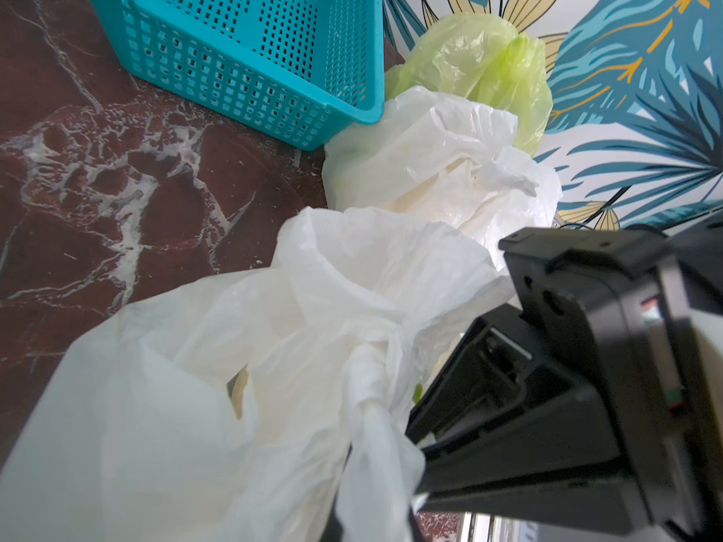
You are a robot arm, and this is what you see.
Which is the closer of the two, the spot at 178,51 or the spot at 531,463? the spot at 531,463
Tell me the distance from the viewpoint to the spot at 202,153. approx. 306 mm
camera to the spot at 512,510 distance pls approx. 93 mm
